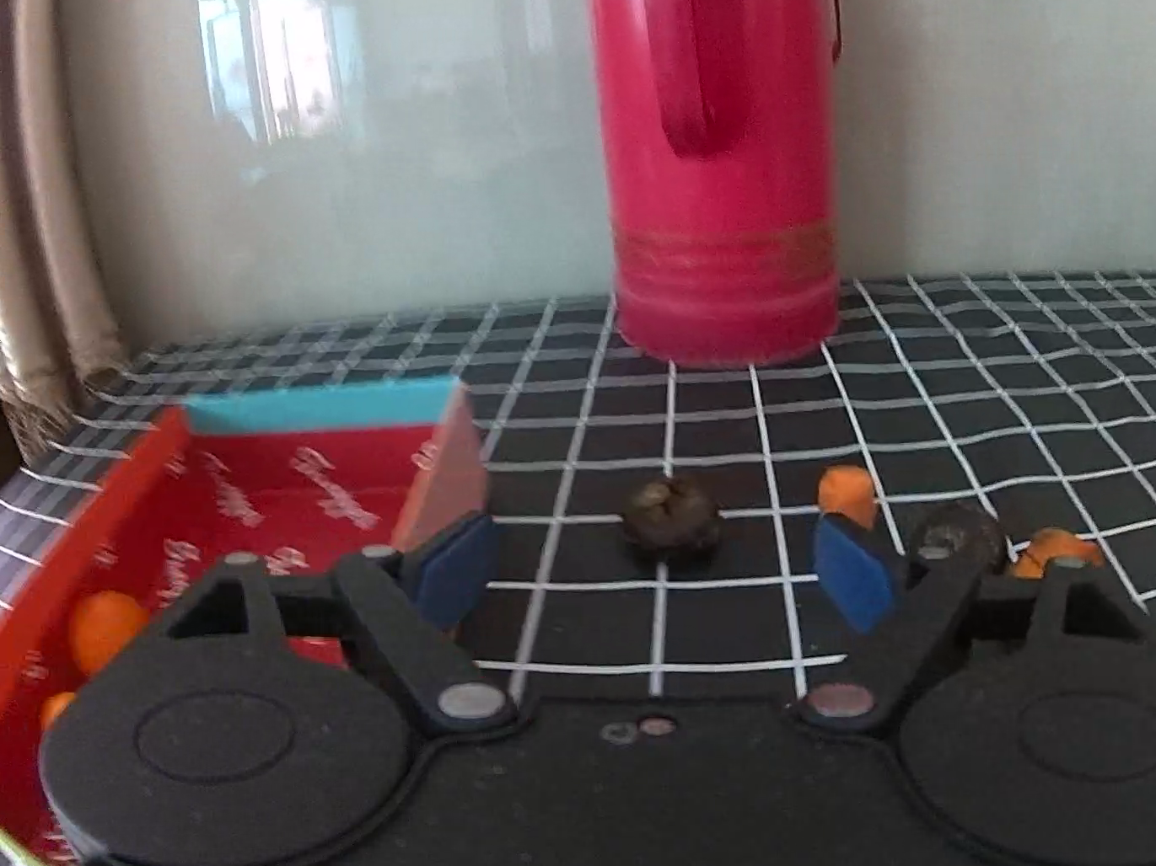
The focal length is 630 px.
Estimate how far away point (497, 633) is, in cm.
20.4
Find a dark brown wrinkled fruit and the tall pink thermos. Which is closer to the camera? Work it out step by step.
Dark brown wrinkled fruit: pixel (672, 520), depth ≈ 22.6 cm
Tall pink thermos: pixel (720, 87), depth ≈ 29.0 cm
Depths: 22.6 < 29.0
Closer: dark brown wrinkled fruit
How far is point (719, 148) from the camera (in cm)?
30.9
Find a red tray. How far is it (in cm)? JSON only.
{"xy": [150, 476], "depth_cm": 22.0}
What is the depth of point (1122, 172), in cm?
43.3
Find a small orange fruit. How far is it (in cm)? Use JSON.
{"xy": [845, 492], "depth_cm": 22.6}
